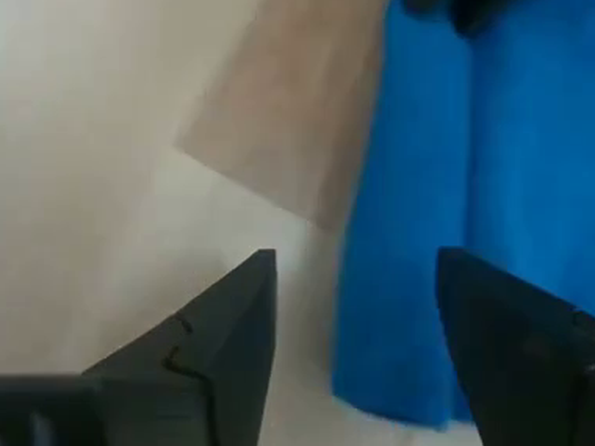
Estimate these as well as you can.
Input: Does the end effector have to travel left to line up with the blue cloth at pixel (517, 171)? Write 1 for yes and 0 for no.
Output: 0
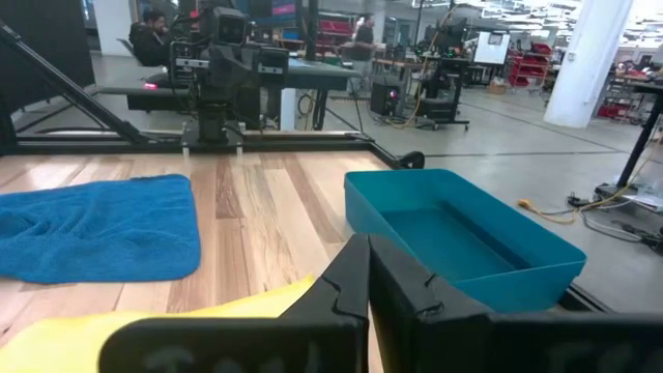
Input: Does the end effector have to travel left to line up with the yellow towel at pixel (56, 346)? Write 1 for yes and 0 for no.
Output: 1
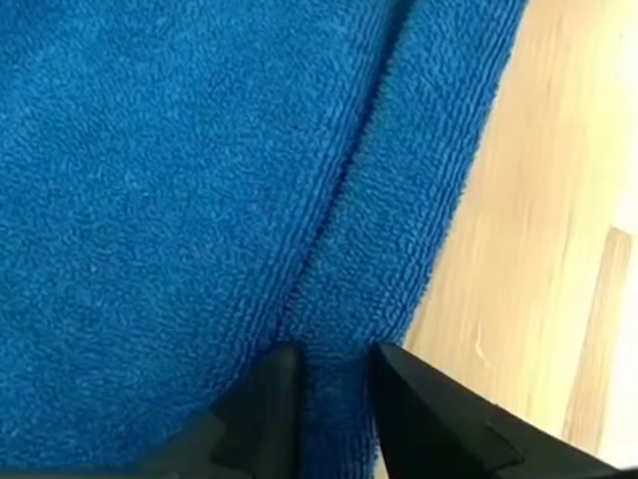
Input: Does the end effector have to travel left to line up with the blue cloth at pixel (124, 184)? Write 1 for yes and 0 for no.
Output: 1
